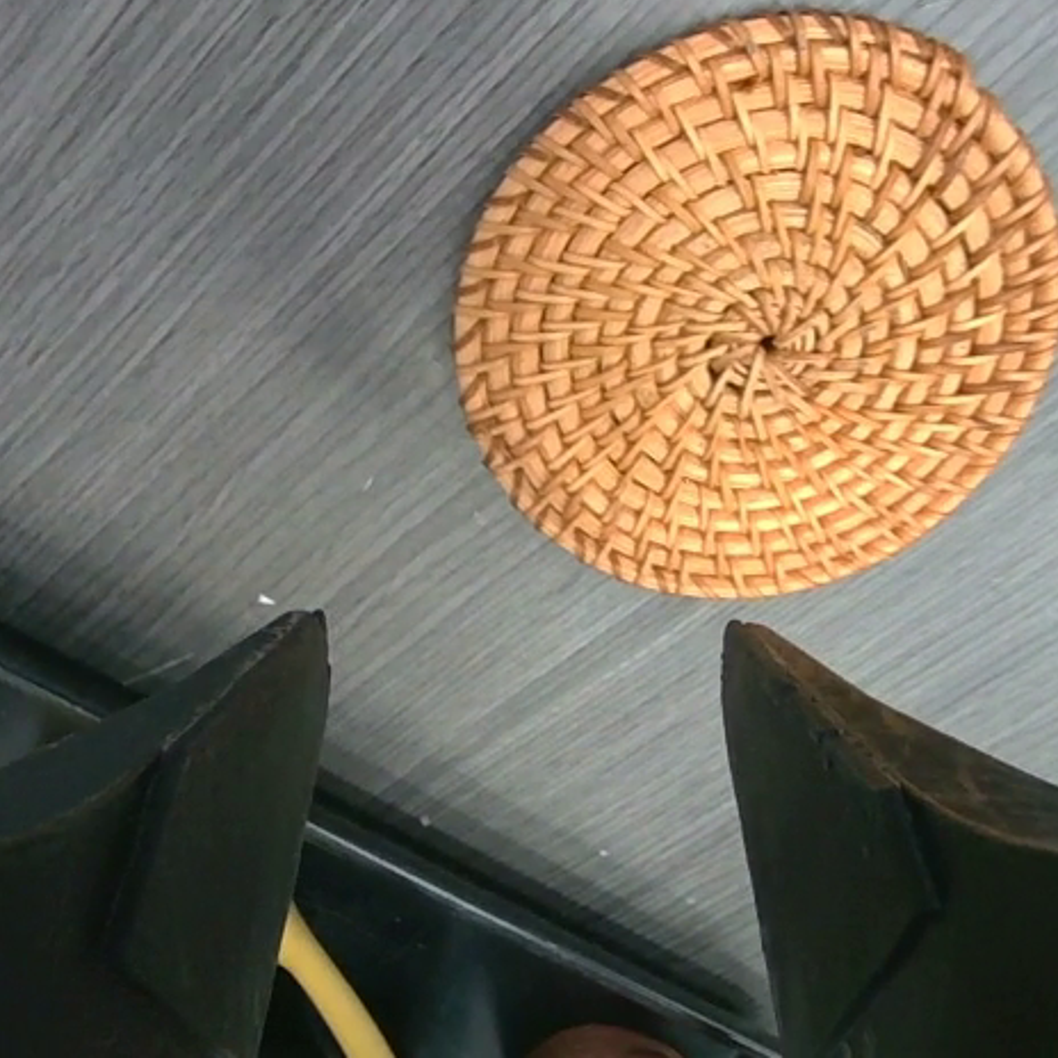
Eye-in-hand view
Edge to edge, how wide is the woven coaster (cm)?
~10.5cm
depth of the woven coaster
Use cm.
~17.0cm
